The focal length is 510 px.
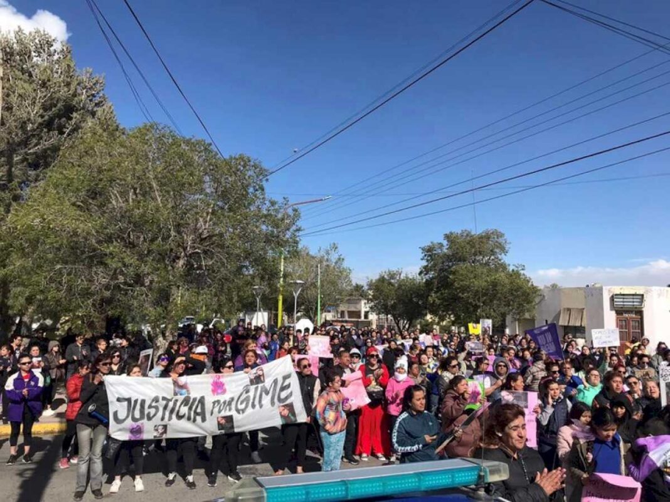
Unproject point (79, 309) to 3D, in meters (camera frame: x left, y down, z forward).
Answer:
(6.13, 1.40, 12.12)

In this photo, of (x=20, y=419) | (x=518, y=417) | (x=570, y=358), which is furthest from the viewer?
(x=570, y=358)

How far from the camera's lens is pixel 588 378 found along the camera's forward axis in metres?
7.43

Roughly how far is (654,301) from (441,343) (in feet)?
67.7

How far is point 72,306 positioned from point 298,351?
5.39 m

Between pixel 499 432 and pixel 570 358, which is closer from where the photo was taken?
pixel 499 432

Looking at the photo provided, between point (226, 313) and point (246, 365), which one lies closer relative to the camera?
point (246, 365)

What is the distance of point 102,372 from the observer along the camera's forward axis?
6332mm

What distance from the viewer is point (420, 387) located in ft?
16.8

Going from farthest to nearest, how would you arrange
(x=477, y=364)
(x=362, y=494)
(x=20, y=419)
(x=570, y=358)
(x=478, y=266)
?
(x=478, y=266) → (x=570, y=358) → (x=477, y=364) → (x=20, y=419) → (x=362, y=494)

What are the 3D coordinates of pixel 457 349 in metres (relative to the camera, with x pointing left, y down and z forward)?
(-4.12, 3.32, 17.06)

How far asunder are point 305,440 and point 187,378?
1.92m

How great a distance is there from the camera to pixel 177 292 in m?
11.6

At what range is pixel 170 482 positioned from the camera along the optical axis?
21.3 feet

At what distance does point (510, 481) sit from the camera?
2889 mm

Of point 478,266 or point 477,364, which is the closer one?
point 477,364

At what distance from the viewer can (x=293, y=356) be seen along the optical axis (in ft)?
32.3

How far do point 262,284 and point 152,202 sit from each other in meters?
4.68

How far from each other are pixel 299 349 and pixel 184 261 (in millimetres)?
3735

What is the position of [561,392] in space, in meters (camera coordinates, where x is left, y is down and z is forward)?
(-2.86, 1.78, 6.39)

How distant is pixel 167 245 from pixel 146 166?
2049 mm

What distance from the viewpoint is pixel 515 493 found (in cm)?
263

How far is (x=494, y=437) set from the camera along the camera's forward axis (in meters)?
3.19
